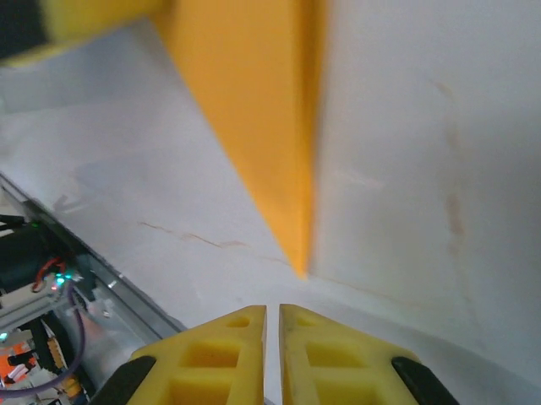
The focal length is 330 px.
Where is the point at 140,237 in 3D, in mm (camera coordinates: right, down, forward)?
(-79, 22, 204)

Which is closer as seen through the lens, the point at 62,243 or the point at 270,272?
the point at 270,272

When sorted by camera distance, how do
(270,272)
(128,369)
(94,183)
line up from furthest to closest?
(94,183) → (270,272) → (128,369)

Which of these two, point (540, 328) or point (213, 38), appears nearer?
point (540, 328)

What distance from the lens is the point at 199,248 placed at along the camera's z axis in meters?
0.16

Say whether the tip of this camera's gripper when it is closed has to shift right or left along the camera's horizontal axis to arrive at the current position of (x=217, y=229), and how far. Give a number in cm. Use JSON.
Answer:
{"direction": "left", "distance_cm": 2.3}

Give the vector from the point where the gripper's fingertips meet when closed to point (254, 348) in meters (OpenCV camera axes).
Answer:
(-0.004, -0.004, -0.027)

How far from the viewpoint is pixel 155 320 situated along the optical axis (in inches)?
9.69

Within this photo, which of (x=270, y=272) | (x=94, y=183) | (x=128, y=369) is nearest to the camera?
(x=128, y=369)

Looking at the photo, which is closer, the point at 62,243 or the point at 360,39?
the point at 360,39

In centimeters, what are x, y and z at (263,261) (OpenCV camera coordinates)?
(-0.2, 2.2, 12.4)

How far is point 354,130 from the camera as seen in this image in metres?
0.08

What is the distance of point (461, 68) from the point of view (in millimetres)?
60

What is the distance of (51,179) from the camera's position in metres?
0.32

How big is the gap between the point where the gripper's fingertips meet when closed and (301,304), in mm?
26

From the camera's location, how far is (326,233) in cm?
9.8

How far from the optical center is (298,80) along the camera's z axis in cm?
8.5

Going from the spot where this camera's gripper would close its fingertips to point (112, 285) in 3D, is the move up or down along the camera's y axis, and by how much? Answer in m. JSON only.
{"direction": "down", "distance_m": 0.042}

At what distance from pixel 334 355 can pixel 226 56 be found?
0.09 m

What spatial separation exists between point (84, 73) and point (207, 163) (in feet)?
0.35

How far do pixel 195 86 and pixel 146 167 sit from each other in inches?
2.56

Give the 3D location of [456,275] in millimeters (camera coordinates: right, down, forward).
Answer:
(42, 17, 75)

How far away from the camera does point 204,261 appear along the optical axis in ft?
0.52

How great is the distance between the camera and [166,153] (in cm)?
14.6

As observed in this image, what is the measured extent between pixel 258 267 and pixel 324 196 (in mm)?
48

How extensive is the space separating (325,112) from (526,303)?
60 mm
